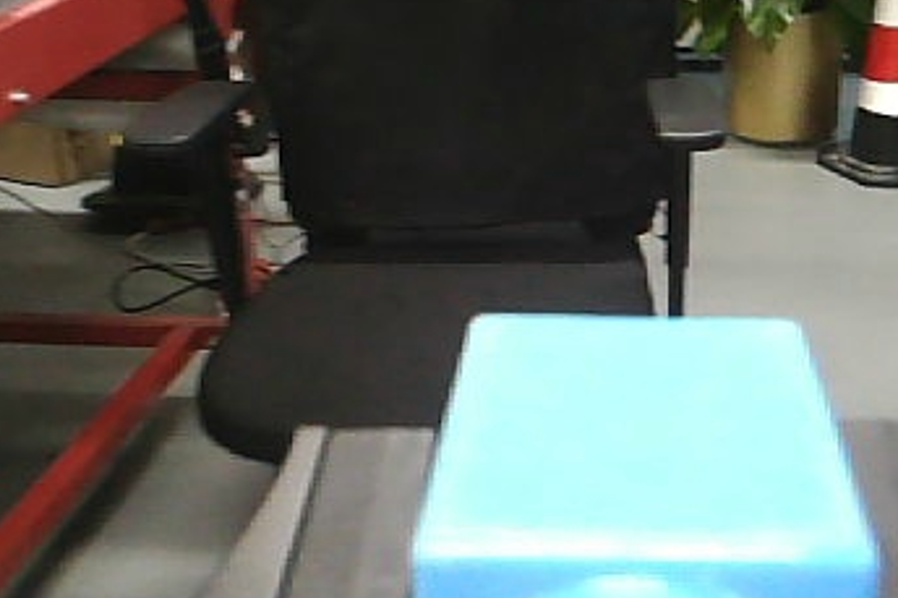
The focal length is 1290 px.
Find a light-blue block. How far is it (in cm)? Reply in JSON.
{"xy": [646, 549], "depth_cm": 8.0}
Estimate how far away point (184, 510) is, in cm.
183.3
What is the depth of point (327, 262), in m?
1.659
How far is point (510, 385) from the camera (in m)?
0.098
